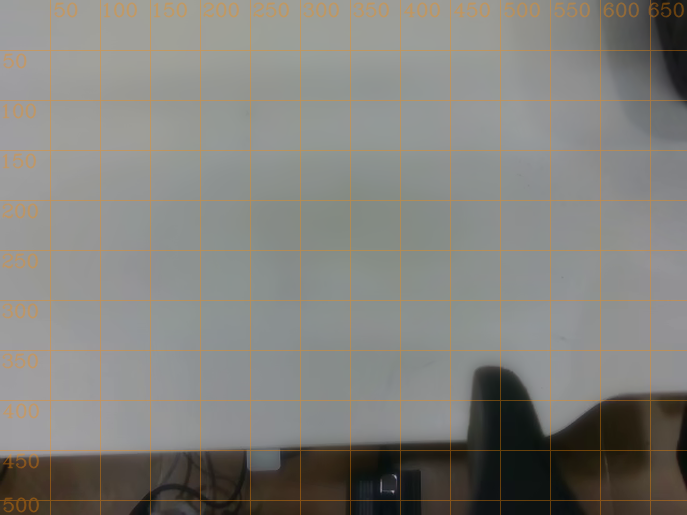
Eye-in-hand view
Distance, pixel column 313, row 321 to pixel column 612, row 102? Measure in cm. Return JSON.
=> {"result_cm": 26.0}
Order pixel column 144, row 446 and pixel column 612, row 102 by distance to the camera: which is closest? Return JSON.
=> {"result": "pixel column 144, row 446"}
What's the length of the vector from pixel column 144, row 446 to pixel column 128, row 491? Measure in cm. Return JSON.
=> {"result_cm": 83.0}
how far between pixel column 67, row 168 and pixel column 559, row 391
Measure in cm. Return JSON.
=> {"result_cm": 35.9}
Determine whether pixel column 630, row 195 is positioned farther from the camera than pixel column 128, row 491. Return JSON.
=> {"result": false}
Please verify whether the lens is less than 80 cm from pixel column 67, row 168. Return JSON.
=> {"result": true}
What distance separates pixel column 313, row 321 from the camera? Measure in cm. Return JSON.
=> {"result_cm": 42.2}
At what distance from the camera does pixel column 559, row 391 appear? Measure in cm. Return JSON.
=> {"result_cm": 40.4}
